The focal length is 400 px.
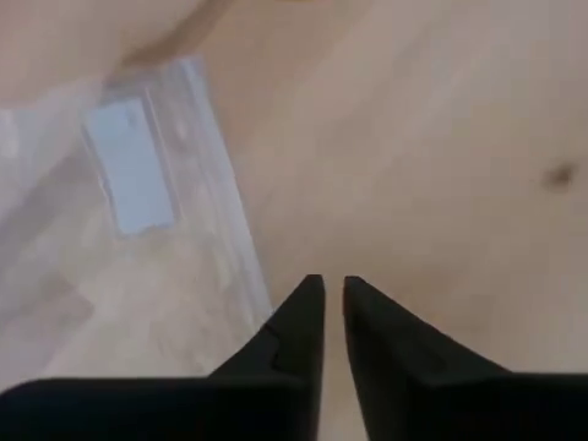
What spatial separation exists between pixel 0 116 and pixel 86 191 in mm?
44

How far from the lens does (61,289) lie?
0.460 feet

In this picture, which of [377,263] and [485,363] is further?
[377,263]

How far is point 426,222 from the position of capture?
141 millimetres

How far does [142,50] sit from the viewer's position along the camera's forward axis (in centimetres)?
14.7

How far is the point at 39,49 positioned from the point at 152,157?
0.060m

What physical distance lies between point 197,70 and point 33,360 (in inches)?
4.68

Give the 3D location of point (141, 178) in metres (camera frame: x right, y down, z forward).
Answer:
(-0.055, -0.015, 0.142)

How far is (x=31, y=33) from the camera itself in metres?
0.148

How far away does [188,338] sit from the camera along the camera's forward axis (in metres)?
0.139

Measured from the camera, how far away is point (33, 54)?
0.148 metres

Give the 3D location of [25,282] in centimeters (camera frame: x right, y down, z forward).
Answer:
(-9.6, 2.2, 14.1)

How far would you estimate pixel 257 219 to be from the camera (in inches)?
5.58

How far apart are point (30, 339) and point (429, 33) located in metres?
0.181

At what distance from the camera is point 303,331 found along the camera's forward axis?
70mm

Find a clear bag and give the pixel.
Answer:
(87, 221)

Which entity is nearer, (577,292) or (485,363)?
(485,363)
